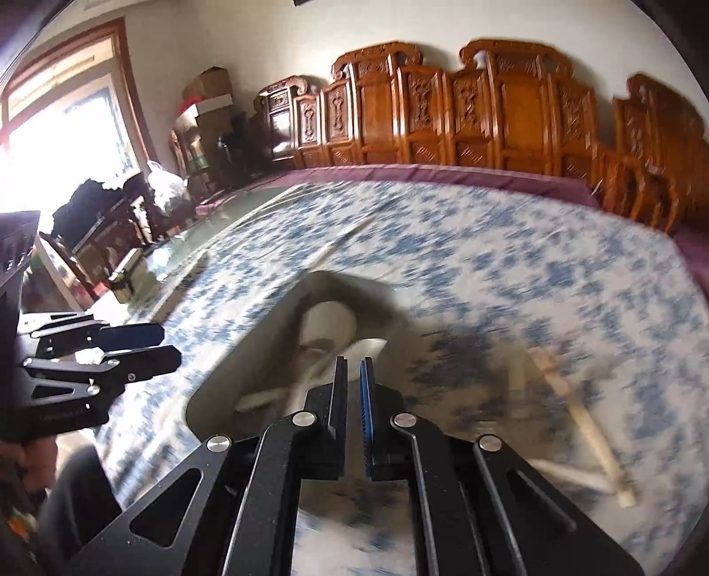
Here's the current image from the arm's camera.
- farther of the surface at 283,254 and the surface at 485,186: surface at 485,186
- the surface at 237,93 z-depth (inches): 59.7
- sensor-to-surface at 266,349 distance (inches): 10.3
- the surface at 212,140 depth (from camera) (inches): 59.2
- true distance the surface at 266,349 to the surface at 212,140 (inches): 76.3
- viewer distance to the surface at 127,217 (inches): 38.0
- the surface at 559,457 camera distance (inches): 5.5
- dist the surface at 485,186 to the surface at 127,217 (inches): 62.3
